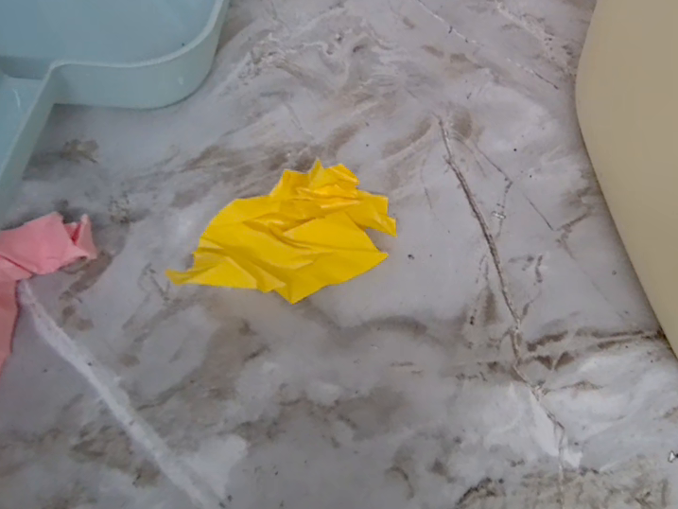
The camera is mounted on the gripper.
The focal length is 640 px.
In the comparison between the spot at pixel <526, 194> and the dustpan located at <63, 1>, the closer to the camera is the spot at pixel <526, 194>.
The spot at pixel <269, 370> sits 9.0 inches from the camera.
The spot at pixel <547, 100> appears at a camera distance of 10.8 inches.
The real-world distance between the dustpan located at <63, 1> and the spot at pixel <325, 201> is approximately 6.1 inches.
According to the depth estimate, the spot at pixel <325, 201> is 9.2 inches from the camera.
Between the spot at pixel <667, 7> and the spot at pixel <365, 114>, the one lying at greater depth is the spot at pixel <365, 114>.
